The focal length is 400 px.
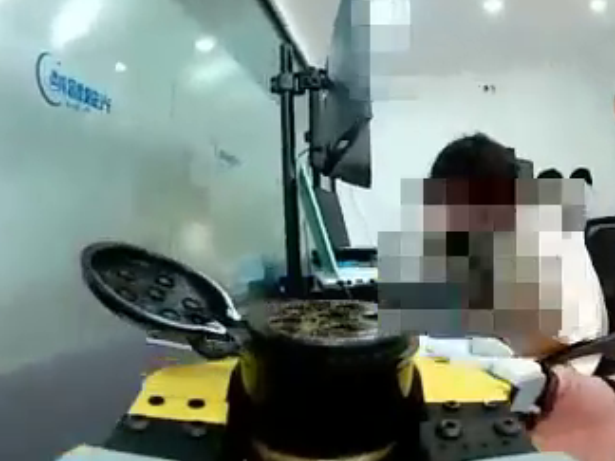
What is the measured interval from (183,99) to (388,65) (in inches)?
97.97

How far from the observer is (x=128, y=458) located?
62 millimetres

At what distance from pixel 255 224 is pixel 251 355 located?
176.4 centimetres

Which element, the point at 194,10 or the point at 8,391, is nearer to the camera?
the point at 8,391

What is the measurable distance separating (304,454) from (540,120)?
148.41 inches

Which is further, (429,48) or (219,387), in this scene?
(429,48)

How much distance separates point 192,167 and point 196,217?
162mm

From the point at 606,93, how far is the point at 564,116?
0.630m

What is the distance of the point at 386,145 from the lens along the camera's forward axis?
361.9 centimetres

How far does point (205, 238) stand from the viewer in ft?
4.433

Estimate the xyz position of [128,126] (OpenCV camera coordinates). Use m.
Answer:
(-0.455, -0.256, 0.919)

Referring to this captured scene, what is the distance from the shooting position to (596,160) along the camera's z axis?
111.54 inches

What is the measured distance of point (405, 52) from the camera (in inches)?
117.31

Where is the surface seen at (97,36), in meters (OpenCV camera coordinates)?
(-0.497, -0.443, 0.770)

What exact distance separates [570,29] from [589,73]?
72.6cm

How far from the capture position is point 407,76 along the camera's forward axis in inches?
134.57

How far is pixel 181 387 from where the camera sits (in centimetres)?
9.0

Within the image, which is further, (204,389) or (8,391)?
(8,391)

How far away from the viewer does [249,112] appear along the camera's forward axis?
1823 millimetres

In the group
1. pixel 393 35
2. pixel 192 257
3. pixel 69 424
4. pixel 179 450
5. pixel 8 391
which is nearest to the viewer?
pixel 179 450

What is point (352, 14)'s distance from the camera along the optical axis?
745 millimetres

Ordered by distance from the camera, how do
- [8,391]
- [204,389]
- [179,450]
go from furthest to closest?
[8,391], [204,389], [179,450]

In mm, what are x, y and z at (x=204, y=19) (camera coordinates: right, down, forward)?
(-397, -790, 1335)
